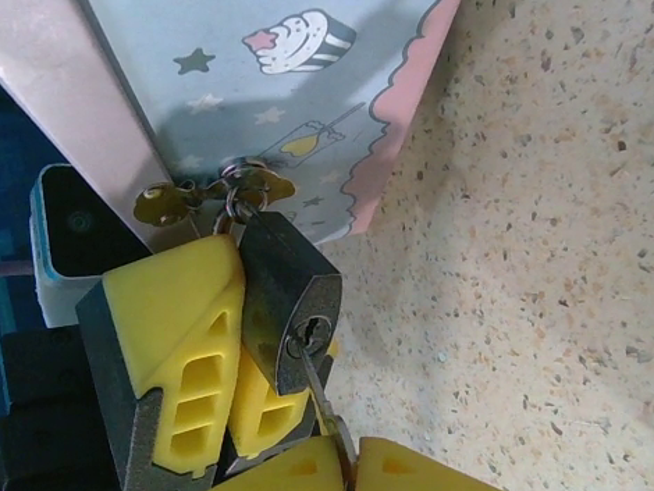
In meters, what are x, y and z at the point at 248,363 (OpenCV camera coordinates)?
(-0.020, 0.029, 0.135)

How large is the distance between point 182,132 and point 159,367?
0.051 m

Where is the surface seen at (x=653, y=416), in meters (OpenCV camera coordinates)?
(0.070, 0.036, 0.112)

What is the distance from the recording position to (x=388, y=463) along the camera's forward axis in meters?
0.079

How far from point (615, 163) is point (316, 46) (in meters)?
0.065

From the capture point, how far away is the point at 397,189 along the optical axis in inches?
7.68

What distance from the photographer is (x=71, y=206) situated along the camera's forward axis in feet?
0.632

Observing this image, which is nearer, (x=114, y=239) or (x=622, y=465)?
(x=622, y=465)

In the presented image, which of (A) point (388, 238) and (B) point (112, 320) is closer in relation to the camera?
(B) point (112, 320)

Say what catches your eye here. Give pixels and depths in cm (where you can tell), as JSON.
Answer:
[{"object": "key", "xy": [326, 402]}, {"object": "little brass hasp", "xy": [180, 202], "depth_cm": 12.3}, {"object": "tin box", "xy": [315, 39], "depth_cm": 9.7}]

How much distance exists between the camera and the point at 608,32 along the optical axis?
0.350 feet

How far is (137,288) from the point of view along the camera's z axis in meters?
0.129

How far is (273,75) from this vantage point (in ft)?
0.335

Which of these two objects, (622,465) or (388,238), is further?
(388,238)

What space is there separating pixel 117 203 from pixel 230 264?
0.027 m

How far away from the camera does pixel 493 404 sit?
164 millimetres

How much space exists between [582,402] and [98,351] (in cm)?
12.3

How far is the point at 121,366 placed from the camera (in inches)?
4.94
